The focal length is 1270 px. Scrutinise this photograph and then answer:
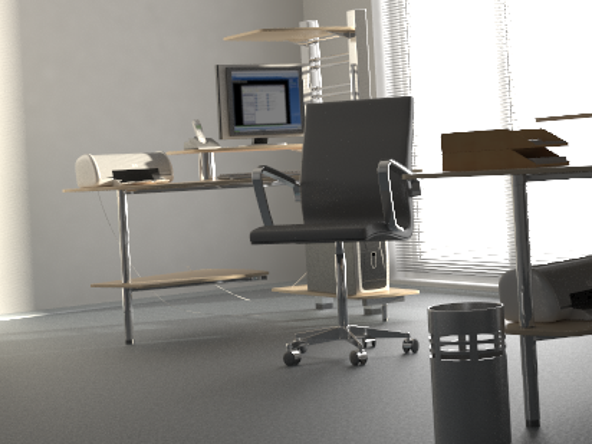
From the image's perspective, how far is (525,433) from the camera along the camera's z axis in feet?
11.6

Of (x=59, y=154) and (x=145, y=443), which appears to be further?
(x=59, y=154)

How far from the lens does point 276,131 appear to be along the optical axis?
6.50 metres

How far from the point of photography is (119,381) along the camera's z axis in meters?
4.92

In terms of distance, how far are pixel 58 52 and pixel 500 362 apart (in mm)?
4857

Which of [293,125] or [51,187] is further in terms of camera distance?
[51,187]

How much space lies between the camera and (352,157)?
5332 millimetres

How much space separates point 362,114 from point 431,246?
2.32m

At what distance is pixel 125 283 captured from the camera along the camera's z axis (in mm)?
5981

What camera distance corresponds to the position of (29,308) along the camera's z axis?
7.55 metres

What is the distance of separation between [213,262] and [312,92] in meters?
1.71

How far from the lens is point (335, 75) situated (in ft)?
26.9

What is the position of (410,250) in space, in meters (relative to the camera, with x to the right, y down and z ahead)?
(0.70, 0.17, 7.77)

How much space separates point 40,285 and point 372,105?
2.98 metres

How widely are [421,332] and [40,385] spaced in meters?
1.73

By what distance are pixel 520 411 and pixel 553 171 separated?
2.70ft

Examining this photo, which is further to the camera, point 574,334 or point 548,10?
point 548,10

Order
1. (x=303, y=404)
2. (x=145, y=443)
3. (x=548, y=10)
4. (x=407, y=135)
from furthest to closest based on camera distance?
(x=548, y=10) → (x=407, y=135) → (x=303, y=404) → (x=145, y=443)

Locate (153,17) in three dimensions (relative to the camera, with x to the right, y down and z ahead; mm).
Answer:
(-886, -1269, 7928)

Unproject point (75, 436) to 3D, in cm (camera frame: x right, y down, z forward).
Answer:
(-66, 64, 393)

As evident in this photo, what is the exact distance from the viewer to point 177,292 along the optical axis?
8033 mm

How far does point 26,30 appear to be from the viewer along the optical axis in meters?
7.51

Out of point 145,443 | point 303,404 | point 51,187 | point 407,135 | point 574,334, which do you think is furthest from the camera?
point 51,187
